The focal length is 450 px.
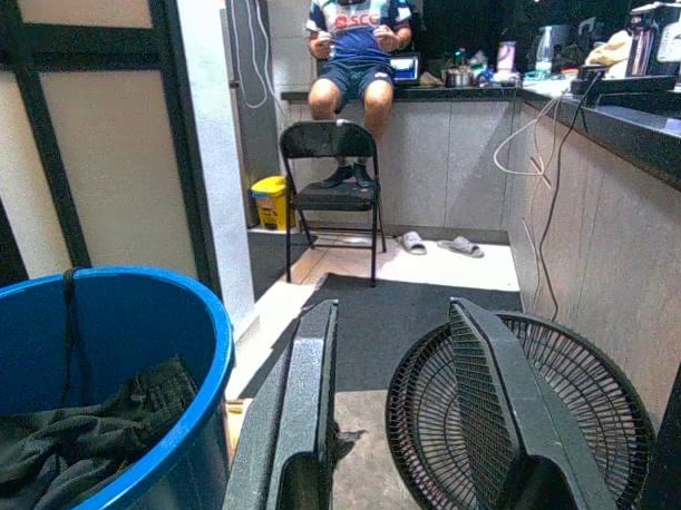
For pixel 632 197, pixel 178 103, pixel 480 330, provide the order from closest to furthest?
pixel 480 330 → pixel 632 197 → pixel 178 103

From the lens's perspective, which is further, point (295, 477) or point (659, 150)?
point (659, 150)

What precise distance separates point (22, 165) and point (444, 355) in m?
0.865

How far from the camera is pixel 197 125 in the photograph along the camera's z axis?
118.2 cm

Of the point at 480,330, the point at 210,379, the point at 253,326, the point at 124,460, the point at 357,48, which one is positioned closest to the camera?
the point at 480,330

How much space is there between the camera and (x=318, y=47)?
6.645ft

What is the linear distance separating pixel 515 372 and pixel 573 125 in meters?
1.136

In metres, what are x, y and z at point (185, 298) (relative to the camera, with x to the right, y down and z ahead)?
(-0.150, 0.043, 0.440)

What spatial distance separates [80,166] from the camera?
0.961 metres

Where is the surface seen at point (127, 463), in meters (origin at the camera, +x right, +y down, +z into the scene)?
(-0.191, 0.188, 0.407)

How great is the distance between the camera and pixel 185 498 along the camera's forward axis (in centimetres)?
29.9

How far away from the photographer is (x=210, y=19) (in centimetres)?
119.8

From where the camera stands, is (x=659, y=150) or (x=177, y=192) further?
(x=177, y=192)

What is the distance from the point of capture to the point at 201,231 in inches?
48.71

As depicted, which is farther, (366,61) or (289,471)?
(366,61)

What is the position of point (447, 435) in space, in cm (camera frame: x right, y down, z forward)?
(14.4, 24.3, 60.3)

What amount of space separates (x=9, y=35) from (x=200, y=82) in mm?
416

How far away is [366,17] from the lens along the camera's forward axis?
76.13 inches

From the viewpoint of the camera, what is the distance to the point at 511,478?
0.231ft

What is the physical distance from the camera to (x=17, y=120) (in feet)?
2.873

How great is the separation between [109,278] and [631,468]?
24.18 inches

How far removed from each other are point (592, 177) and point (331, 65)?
1398 mm

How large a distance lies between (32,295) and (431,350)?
1.539 feet
